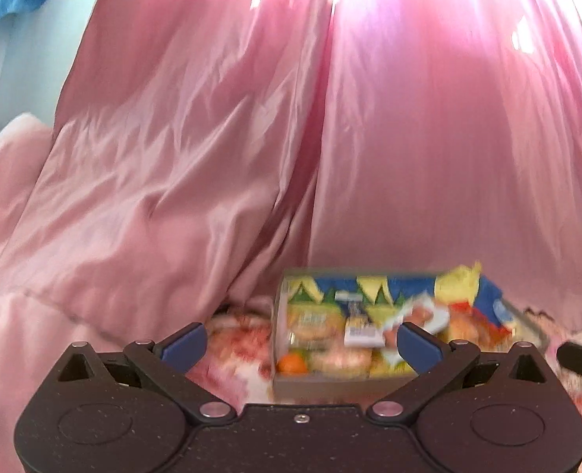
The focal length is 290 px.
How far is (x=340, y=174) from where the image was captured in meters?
0.46

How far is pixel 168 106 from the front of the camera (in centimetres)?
50.4

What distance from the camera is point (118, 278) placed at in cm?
24.8

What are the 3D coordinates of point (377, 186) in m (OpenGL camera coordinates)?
(0.146, 0.086, -0.476)

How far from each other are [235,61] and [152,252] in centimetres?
38.9

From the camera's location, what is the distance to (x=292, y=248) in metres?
0.50

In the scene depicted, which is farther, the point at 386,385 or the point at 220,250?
the point at 220,250

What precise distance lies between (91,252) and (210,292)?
0.14 metres

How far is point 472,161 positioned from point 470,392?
59.0 centimetres

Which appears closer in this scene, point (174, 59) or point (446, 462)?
point (446, 462)

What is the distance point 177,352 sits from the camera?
10.0 centimetres

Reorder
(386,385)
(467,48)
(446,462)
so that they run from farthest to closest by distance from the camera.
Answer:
(467,48)
(386,385)
(446,462)

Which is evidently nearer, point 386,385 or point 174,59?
point 386,385

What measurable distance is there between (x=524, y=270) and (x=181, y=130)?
78.4 centimetres

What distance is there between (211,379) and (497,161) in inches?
26.18

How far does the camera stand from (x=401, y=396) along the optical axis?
0.06m

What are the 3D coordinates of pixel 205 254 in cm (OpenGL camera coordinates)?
(-10.8, -2.2, -36.1)

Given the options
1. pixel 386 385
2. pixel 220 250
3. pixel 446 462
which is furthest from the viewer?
pixel 220 250

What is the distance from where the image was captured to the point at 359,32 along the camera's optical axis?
1.291 ft

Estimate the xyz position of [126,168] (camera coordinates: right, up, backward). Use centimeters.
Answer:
(-30.5, 12.9, -47.5)

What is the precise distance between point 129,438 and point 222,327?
325 millimetres

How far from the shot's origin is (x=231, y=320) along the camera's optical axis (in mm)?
367

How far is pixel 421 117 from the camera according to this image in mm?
455
